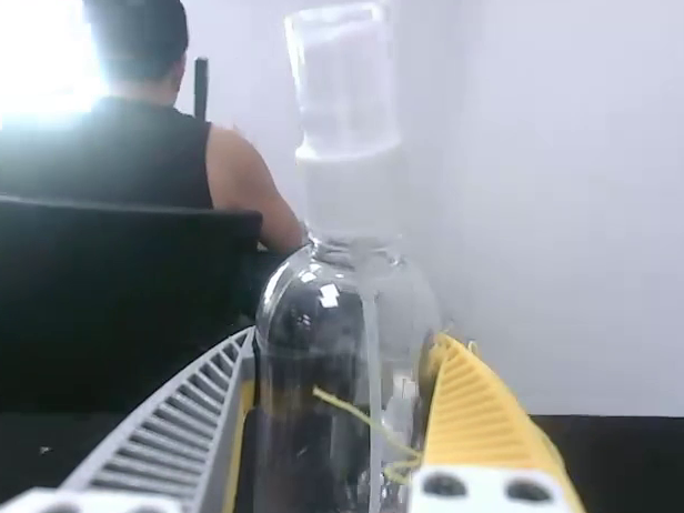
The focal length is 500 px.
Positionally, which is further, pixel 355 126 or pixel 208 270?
pixel 208 270

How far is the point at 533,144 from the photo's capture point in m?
1.296

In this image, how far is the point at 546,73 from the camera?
1254 mm

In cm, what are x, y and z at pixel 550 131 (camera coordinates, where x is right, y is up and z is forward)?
(50.7, 30.5, 124.9)

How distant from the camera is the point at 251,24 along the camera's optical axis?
1697mm

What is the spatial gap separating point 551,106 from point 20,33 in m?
1.879

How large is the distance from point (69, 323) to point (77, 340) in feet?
0.084

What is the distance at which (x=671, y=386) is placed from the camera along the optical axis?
3.046 feet

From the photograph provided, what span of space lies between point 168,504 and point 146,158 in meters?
0.731

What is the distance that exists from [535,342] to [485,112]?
25.29 inches

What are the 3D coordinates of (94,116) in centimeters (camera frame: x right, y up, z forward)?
(-35.8, 20.4, 72.3)

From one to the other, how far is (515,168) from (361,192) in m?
1.353

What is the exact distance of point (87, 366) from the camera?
2.181ft

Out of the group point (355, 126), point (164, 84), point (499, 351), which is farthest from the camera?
point (499, 351)

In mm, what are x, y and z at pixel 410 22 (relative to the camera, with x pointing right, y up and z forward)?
(202, 692, 1499)

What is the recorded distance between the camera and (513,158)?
1.361 metres

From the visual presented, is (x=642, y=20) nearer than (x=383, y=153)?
No

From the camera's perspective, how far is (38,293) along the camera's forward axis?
61.5cm

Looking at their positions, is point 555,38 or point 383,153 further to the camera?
point 555,38

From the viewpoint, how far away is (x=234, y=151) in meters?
0.788

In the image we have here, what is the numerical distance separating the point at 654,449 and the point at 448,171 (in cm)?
114.4

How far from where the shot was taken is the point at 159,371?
0.698 meters

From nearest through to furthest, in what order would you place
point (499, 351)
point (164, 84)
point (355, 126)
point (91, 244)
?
point (355, 126), point (91, 244), point (164, 84), point (499, 351)
